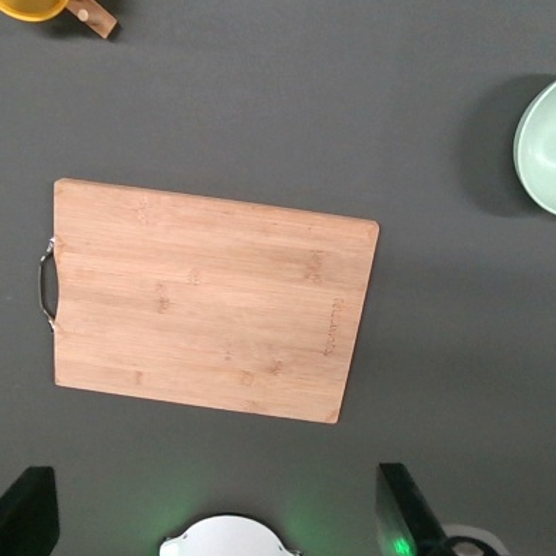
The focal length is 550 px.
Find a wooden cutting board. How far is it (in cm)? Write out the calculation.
Pixel: (207, 302)
Endpoints: (58, 282), (358, 322)
Apparent span = √((358 - 58)² + (322 - 282)²) = 303 px
Actual span ≈ 32.5 cm
Distance from the camera = focal length × actual span / apparent span = 550 × 32.5 / 303 = 59.0 cm
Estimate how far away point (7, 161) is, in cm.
55.7
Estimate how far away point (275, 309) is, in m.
0.587
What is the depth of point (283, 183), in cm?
55.2
